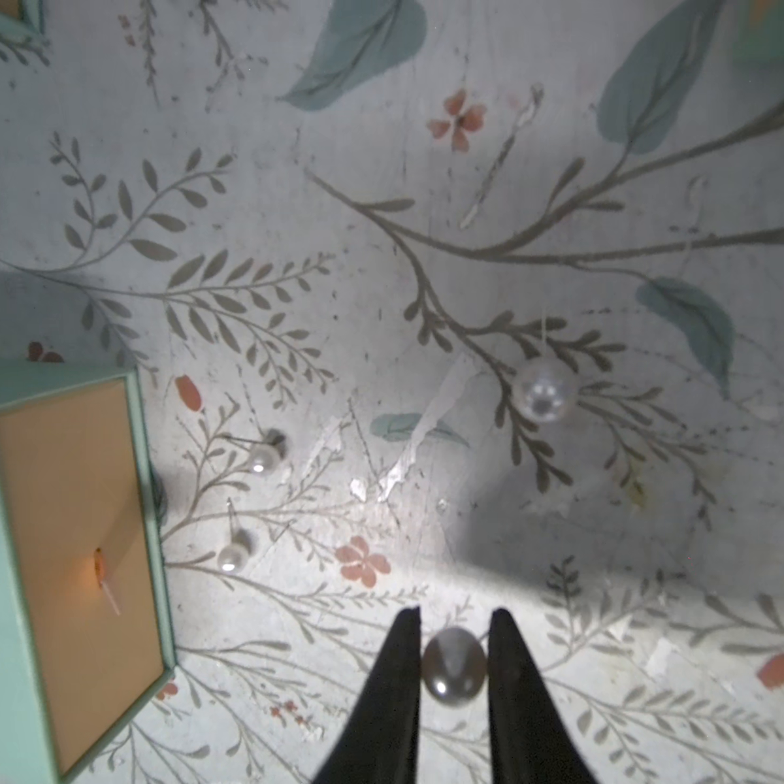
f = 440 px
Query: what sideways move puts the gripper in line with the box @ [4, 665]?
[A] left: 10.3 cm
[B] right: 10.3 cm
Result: A
